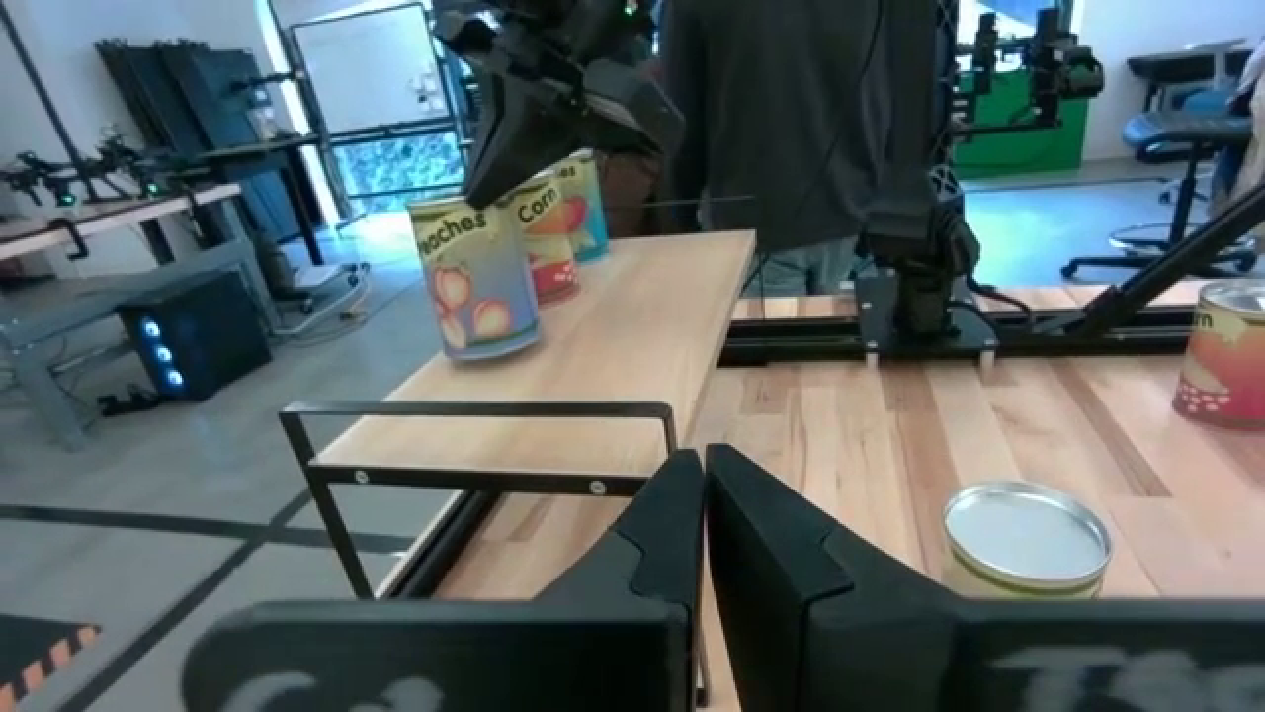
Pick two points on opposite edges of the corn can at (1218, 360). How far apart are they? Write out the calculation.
Real size ≈ 10.8 cm
Opposite edges: (1218, 281), (1218, 424)
Apparent size = 424 - 281 = 143 px
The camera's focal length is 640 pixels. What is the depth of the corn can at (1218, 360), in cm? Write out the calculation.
Distance from the camera = focal length × real size / apparent size = 640 × 10.8 / 143 = 48.3 cm
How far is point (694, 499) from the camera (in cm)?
8.3
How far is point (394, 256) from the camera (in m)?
4.524
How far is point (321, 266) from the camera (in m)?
4.055
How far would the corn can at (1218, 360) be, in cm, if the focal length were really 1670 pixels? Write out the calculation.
Distance from the camera = focal length × real size / apparent size = 1670 × 10.8 / 143 = 126.1 cm
